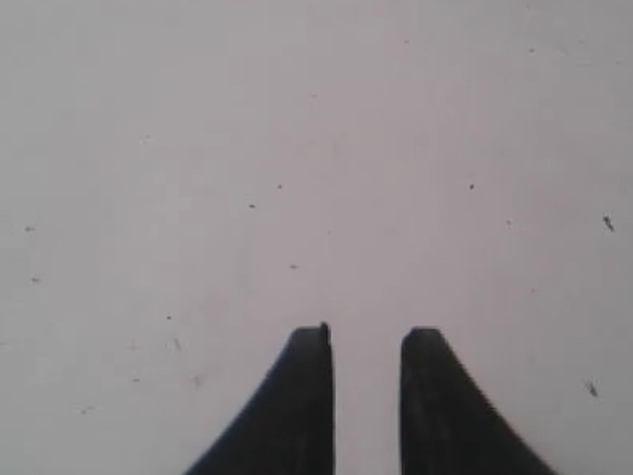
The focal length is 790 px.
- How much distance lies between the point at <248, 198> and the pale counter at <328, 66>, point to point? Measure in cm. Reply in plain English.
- 9.5 cm
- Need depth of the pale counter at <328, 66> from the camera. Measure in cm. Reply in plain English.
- 37.5 cm, roughly.
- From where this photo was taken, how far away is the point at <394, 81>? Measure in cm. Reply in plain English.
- Approximately 36.5 cm.
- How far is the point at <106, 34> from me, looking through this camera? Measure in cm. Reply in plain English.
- Roughly 40.3 cm.
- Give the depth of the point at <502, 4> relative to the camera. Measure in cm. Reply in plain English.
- Its depth is about 40.5 cm.
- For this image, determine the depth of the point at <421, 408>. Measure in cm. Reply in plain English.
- Maybe 9.2 cm.
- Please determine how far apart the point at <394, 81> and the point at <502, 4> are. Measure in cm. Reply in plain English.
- Best guess: 8.8 cm.
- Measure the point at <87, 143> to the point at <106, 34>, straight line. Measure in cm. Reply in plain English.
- About 8.6 cm apart.
